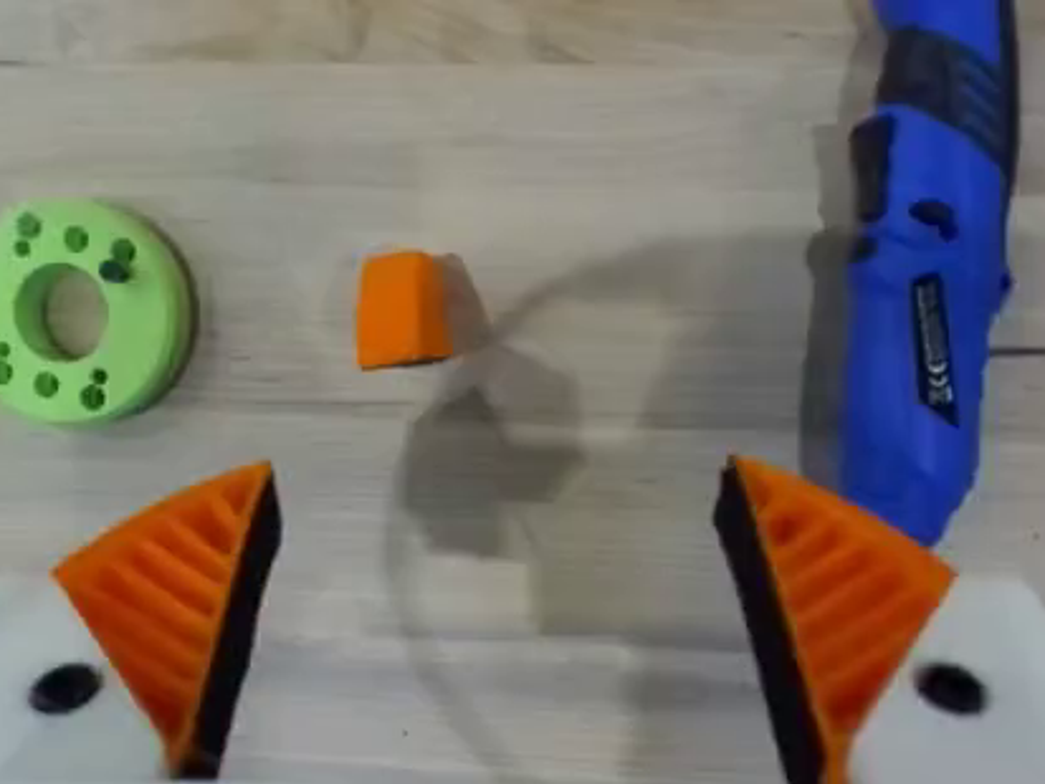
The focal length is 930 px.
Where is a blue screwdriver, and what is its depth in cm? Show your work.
Location: (939, 254)
Edge pixels: (850, 257), (1011, 278)
Size in the image = √((1011 − 850)² + (278 − 257)²) = 162 px
Actual size ≈ 5.3 cm
Depth = focal length × actual size ÷ size in the image = 930 × 5.3 ÷ 162 = 30.4 cm
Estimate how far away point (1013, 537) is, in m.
0.356
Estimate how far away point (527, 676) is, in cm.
37.7
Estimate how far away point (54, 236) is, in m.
0.353
